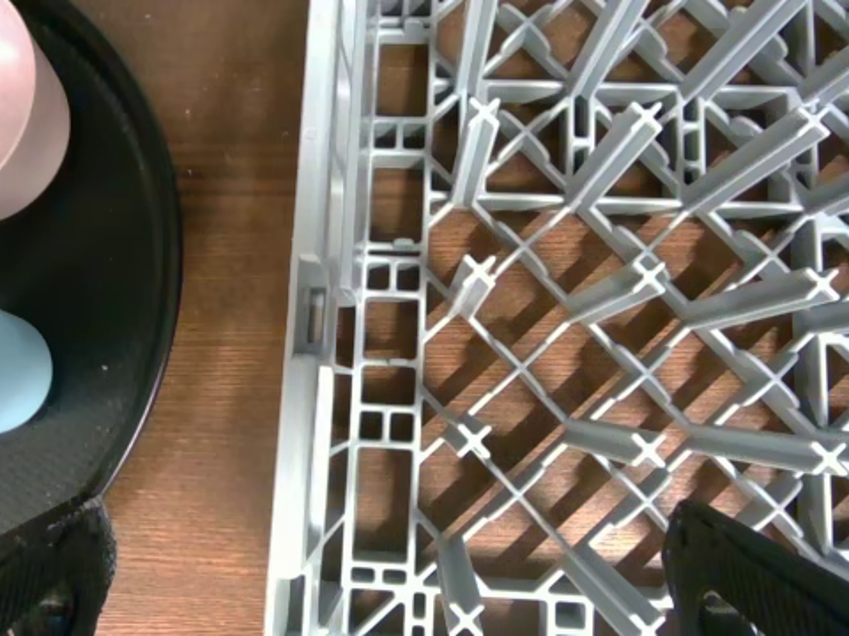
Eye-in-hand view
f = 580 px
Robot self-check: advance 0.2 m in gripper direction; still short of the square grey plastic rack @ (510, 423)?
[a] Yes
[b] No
[b]
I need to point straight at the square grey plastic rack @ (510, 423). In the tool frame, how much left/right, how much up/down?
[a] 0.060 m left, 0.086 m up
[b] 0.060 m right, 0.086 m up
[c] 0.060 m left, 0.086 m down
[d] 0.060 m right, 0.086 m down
[d]
